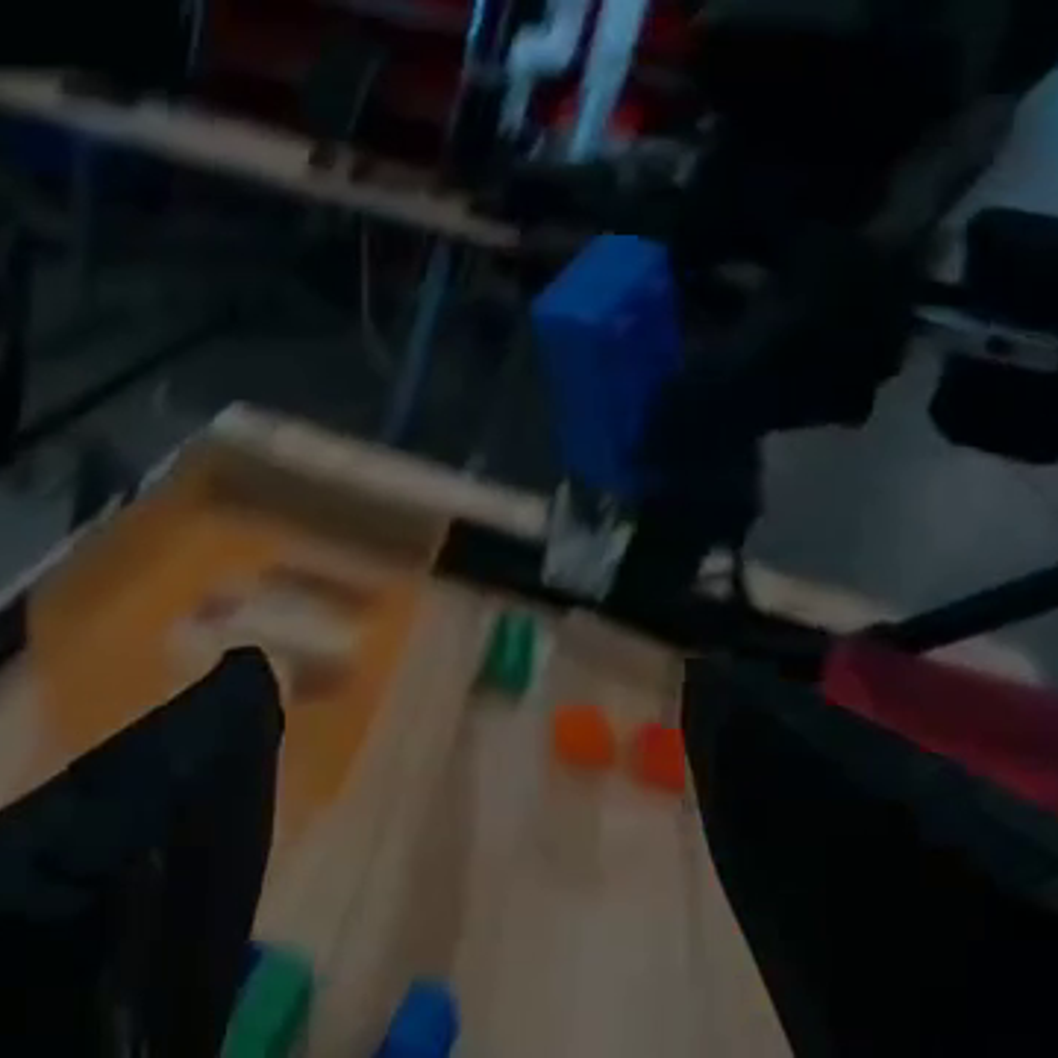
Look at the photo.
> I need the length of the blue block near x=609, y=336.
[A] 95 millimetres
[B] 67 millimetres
[B] 67 millimetres
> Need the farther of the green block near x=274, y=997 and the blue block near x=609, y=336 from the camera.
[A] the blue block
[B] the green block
[B] the green block
